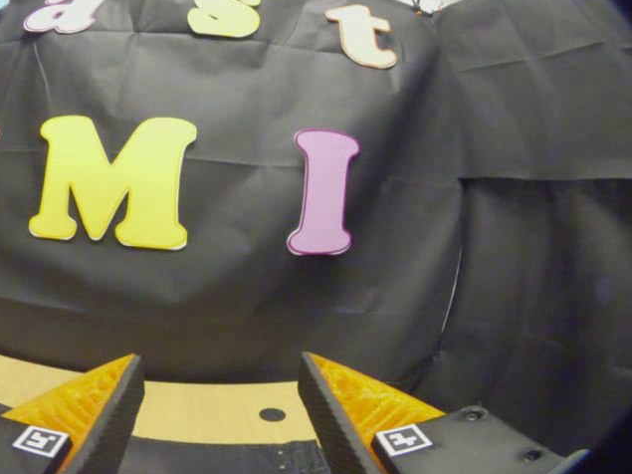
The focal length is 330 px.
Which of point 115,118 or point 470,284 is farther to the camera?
point 470,284

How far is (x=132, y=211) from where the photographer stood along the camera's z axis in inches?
21.75

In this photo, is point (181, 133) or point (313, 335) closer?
point (181, 133)

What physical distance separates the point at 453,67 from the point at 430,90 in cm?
15.6

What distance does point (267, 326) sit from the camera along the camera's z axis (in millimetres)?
697

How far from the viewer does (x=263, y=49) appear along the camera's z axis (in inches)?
26.69

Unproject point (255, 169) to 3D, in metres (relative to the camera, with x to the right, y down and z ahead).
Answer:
(-0.124, -0.161, 0.655)

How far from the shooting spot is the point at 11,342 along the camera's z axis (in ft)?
1.44

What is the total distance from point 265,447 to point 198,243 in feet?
1.51

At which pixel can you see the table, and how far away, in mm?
(198,409), 512 mm

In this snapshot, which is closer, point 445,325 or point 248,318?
point 248,318

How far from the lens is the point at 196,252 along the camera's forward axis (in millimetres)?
609

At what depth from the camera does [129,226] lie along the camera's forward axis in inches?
21.69

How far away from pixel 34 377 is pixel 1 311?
18.9 cm

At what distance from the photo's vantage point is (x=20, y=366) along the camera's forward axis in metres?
0.42

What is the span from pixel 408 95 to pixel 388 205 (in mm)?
365

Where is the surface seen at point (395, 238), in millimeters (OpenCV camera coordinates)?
(207, 5, 810)

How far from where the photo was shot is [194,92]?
603 millimetres
